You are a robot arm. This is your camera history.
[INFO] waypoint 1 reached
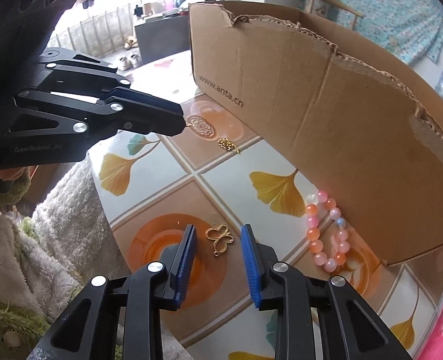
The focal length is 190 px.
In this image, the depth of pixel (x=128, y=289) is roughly 6.3 centimeters.
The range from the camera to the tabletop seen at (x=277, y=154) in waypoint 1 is 18.1 centimeters.
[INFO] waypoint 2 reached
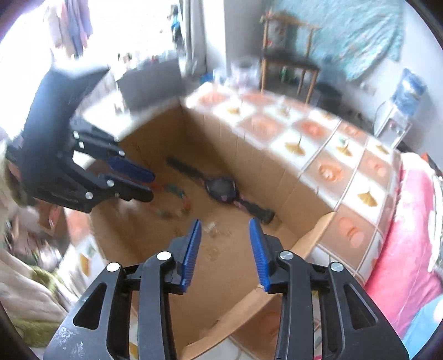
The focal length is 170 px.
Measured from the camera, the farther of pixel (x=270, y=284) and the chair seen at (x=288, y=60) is the chair seen at (x=288, y=60).
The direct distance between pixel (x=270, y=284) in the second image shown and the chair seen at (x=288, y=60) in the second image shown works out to 130.5 centimeters.
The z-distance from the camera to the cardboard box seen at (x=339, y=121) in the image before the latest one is 10.6 centimeters.
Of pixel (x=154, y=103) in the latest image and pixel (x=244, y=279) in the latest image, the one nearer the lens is pixel (x=244, y=279) in the latest image.
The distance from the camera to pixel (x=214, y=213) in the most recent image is 28.3 centimeters.
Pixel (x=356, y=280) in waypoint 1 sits 11.5 centimeters from the camera.
